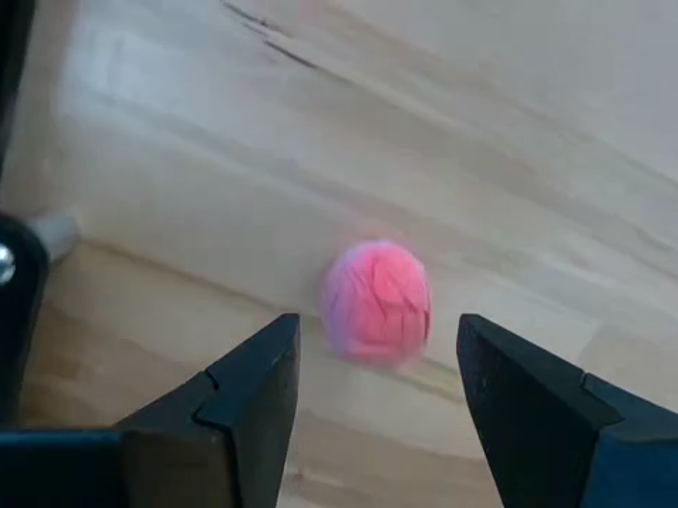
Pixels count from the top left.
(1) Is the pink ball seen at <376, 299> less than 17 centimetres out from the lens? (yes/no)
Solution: yes
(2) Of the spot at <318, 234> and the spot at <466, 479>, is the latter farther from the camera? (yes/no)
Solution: yes
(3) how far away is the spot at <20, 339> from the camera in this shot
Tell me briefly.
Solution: About 11.0 centimetres.
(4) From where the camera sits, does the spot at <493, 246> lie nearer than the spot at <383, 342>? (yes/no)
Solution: no
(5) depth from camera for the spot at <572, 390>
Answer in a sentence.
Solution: It's about 6.8 centimetres away.
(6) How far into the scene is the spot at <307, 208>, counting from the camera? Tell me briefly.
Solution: Somewhere near 12.6 centimetres.
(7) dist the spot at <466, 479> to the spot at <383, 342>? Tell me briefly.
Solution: About 8.8 centimetres, straight-line.
